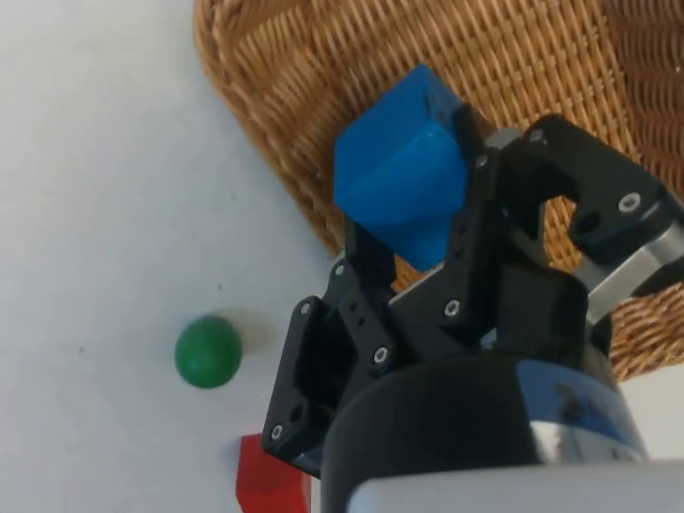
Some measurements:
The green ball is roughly 4 cm across.
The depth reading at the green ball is 40 cm.
